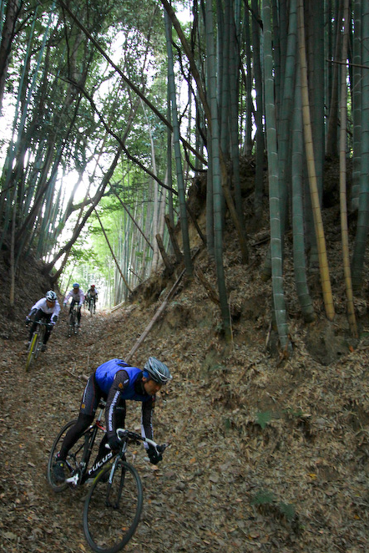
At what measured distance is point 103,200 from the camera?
76.5ft

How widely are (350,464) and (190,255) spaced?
5.25m

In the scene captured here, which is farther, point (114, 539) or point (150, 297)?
point (150, 297)

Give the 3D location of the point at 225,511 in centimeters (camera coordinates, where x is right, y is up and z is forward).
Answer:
(40, -229, 393)

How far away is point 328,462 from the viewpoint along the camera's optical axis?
4.08m

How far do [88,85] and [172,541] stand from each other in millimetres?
15954

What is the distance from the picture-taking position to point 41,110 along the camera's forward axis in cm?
1099

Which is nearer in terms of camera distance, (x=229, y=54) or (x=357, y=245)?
(x=357, y=245)

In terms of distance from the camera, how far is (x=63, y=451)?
3.65 metres

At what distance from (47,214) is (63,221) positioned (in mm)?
1627

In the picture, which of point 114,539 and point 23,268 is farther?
point 23,268

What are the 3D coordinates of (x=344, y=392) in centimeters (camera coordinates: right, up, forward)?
(178, -129, 451)

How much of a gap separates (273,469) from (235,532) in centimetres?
75

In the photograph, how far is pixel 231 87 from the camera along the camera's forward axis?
6613mm

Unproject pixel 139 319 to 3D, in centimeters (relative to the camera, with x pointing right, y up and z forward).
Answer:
(-107, -103, 961)

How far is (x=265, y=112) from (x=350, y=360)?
3.16 meters

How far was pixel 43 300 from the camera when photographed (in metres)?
7.75

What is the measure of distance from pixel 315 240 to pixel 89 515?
14.2 ft

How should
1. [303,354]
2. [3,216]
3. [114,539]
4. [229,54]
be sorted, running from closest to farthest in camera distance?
[114,539] < [303,354] < [229,54] < [3,216]

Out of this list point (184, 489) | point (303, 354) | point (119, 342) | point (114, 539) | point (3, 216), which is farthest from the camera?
point (3, 216)

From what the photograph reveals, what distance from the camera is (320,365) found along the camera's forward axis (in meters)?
4.90

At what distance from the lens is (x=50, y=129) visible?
37.9 feet

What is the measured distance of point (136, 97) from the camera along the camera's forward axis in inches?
560
